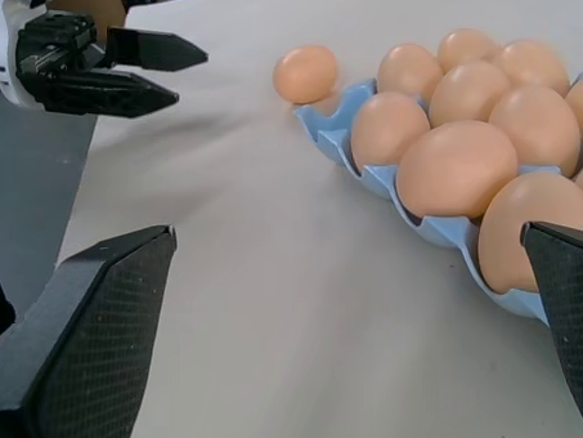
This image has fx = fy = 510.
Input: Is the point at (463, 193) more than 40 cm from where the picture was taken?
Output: no
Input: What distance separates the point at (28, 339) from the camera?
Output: ~6.4 cm
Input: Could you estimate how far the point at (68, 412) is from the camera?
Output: ~6.3 cm
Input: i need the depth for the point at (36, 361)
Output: ~6.1 cm
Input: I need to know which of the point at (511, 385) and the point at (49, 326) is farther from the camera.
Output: the point at (511, 385)
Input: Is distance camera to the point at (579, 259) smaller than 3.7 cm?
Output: no
